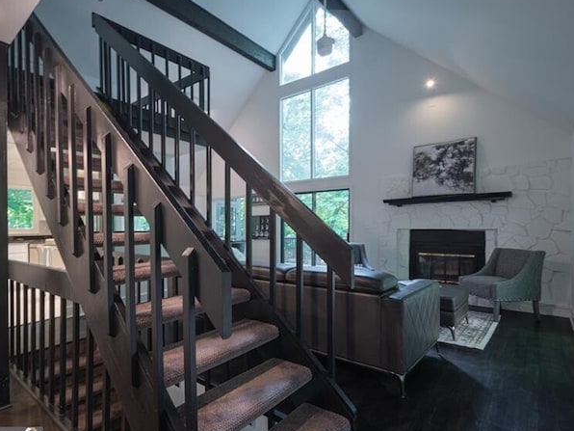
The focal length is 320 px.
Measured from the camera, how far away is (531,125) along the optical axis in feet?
15.1

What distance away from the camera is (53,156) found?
2.29m

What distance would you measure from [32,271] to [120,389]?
3.95 feet

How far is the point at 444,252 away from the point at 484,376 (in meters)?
2.99

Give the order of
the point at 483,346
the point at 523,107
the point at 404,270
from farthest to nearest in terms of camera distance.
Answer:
the point at 404,270 → the point at 523,107 → the point at 483,346

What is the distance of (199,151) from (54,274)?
5920 mm

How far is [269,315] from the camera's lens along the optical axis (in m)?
1.83

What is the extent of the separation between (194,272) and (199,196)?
7.58m

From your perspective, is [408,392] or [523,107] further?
[523,107]

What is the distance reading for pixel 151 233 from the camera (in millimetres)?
1066

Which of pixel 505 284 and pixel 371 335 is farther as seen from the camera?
pixel 505 284

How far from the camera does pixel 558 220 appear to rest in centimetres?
439

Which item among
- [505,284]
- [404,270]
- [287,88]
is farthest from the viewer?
[287,88]

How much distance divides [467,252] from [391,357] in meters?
3.67

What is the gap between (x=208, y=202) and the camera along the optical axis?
7.57ft

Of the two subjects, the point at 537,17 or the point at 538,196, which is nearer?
the point at 537,17

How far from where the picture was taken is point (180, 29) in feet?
19.0

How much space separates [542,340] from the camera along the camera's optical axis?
3.34 m

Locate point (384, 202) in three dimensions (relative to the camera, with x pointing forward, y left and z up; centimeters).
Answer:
(578, -177, 24)

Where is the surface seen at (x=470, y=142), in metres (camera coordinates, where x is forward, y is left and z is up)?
(5.05, -2.88, 1.15)

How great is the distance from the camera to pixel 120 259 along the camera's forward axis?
246cm

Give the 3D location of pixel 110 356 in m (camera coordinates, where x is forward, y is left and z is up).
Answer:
(1.37, 0.77, -0.61)

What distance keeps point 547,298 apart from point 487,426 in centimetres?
351
